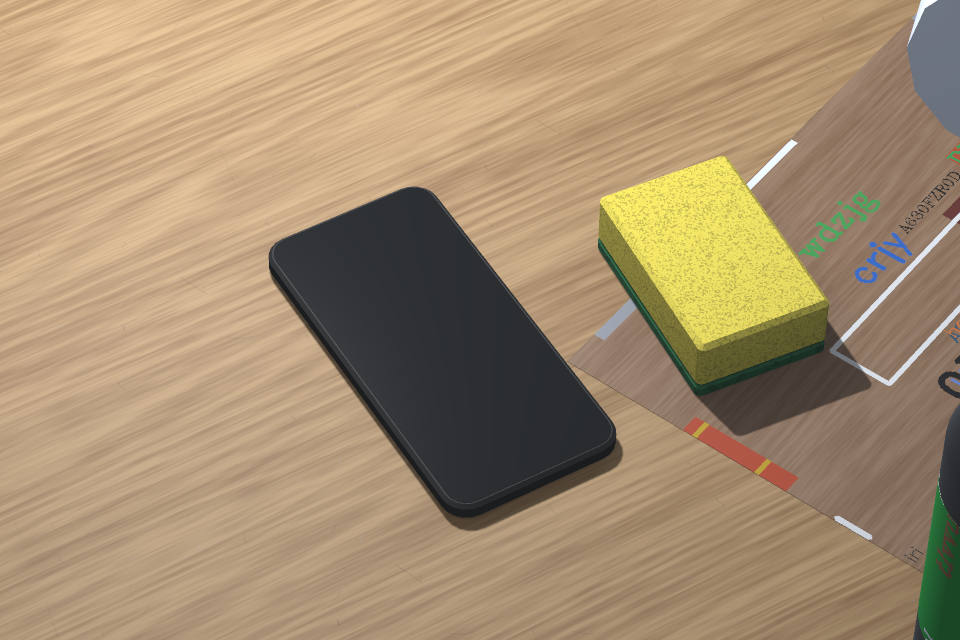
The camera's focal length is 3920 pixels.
Q1. Give me the depth of the phone near 442,351. Use m.
A1. 1.53 m

Q2. How long is the sponge near 712,275 at its longest point? Use m.
A2. 0.09 m

Q3. narrower than 0.2 m, the sponge near 712,275? (yes/no)
A3. yes

Q4. Give the depth of the sponge near 712,275 relative to the camera. Use m.
A4. 1.52 m

